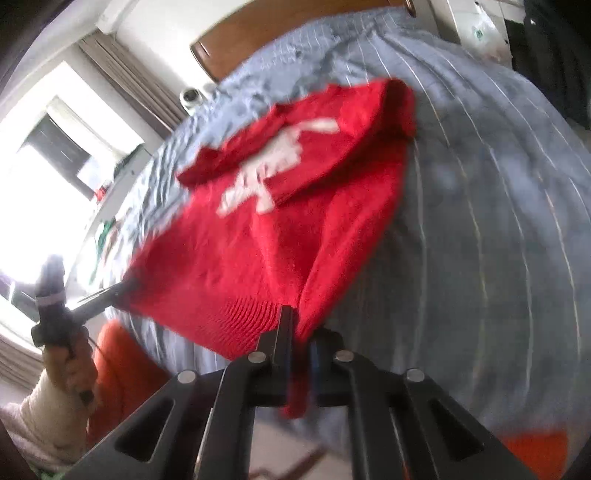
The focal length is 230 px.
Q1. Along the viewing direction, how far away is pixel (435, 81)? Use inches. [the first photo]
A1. 9.3 inches.

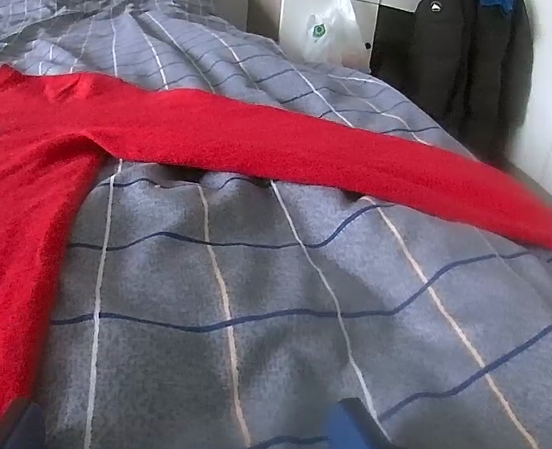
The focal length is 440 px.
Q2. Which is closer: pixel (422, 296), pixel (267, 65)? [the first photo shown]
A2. Pixel (422, 296).

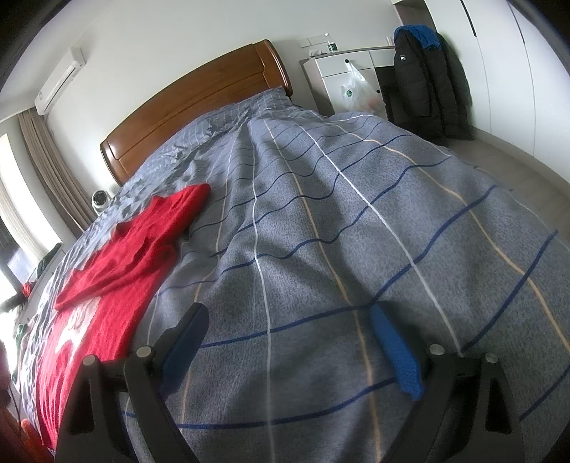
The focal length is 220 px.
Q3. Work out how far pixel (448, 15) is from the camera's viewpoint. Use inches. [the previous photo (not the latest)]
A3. 57.2 inches.

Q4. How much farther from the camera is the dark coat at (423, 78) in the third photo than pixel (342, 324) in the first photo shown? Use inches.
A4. 28.2 inches.

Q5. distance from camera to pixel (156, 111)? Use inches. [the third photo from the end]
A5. 66.9 inches.

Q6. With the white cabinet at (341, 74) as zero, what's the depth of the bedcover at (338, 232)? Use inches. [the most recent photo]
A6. -36.3 inches.

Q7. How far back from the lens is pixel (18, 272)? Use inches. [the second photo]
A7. 5.6 inches.

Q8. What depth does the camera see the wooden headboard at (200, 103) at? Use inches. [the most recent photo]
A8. 51.2 inches.

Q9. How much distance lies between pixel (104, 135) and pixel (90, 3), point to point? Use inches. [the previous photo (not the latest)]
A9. 46.3 inches.

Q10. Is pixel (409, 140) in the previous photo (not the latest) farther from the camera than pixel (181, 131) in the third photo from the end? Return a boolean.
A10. False

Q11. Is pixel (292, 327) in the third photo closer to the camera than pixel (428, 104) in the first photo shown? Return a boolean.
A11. True

